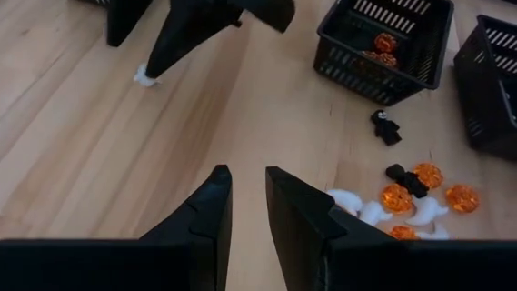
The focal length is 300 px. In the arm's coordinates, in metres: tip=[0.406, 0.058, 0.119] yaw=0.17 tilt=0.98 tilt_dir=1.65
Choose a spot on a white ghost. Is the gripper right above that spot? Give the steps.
White ghost: pixel (429, 209)
Where the gripper would land: (220, 256)
Error right in the image ≈ 0.169 m
Error up in the image ≈ 0.039 m
Image right, in the arm's axes = (cos(yaw), sin(yaw)) = (cos(0.17), sin(0.17)) = (0.986, 0.169)
Image up, in the arm's axes = (-sin(yaw), cos(yaw)) = (-0.169, 0.986)
Move = error right × image right + error up × image up = 0.169 × (0.986, 0.169) + 0.039 × (-0.169, 0.986) = (0.160, 0.067) m
Goal = tip + move = (0.406, 0.058) + (0.160, 0.067) = (0.566, 0.125) m
Length of the move = √(0.160² + 0.067²) = 0.173 m
Lined up (within 0.02 m)? 0.173 ≥ 0.02, so no
